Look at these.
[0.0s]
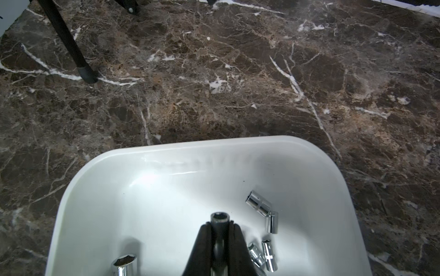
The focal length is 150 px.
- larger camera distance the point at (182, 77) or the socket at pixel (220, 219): The point at (182, 77).
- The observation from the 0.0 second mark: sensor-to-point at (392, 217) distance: 182 mm.
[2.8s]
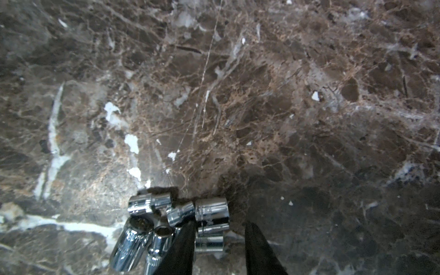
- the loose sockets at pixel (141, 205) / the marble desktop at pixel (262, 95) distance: 108 mm.
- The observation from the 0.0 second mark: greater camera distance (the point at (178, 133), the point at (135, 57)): The point at (135, 57).
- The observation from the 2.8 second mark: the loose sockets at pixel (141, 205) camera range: 98 mm.
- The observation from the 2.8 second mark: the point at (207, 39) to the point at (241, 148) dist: 77 mm.
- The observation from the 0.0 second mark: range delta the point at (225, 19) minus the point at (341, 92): 43 mm.
